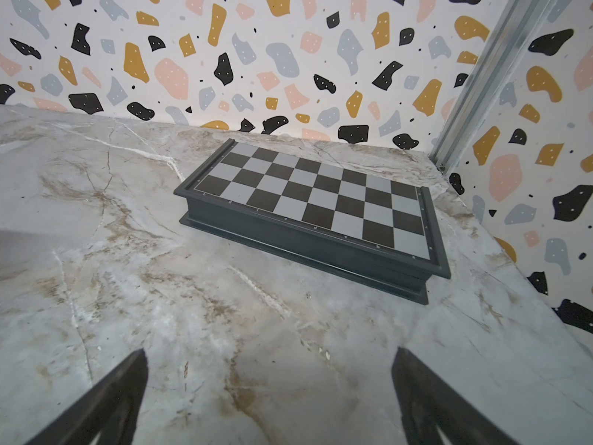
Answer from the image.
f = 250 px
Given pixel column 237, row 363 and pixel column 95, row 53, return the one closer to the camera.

pixel column 237, row 363

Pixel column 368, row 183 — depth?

290 millimeters

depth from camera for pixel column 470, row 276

266 millimeters

